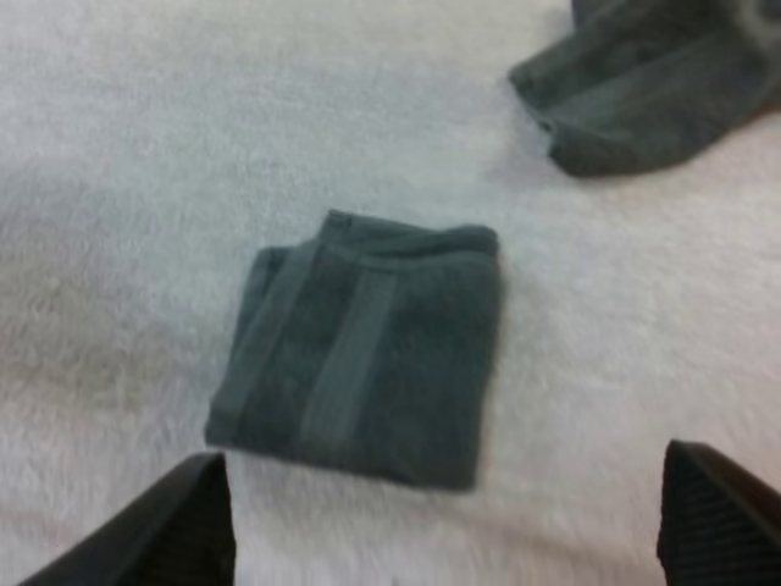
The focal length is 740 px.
| the cloth located at column 359, row 369 width (real) (centimetres) | 15.4 |
| the cloth located at column 359, row 369 depth value (centimetres) | 42.9 |
